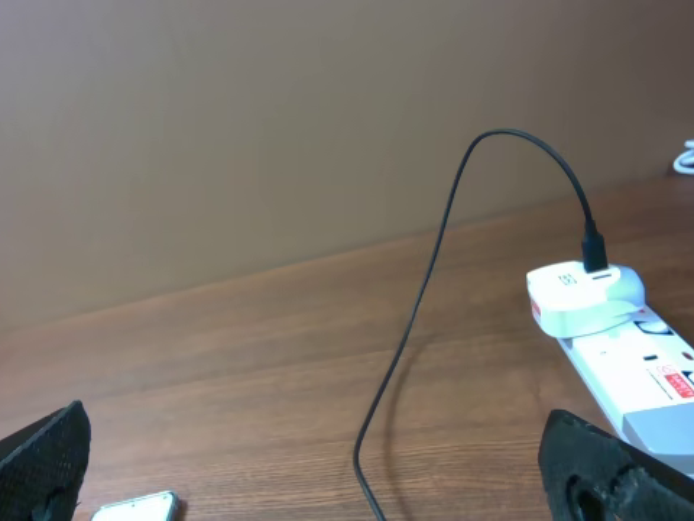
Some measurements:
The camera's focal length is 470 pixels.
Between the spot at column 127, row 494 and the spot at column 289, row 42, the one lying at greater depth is the spot at column 289, row 42.
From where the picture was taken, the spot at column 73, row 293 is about 0.707 m away.
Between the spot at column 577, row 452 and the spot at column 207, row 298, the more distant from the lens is the spot at column 207, row 298.
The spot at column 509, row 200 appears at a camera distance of 0.602 m.
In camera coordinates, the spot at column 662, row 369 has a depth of 0.291 m.
